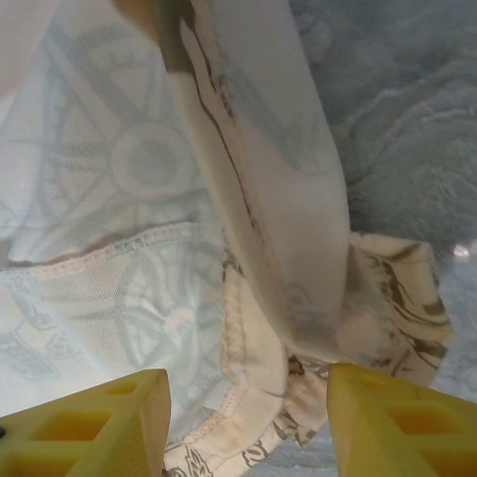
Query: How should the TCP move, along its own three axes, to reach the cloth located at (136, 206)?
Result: Left: 3.4 cm, up: 3.0 cm, forward: 4.3 cm.
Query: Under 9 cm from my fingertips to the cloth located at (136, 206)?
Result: Yes.
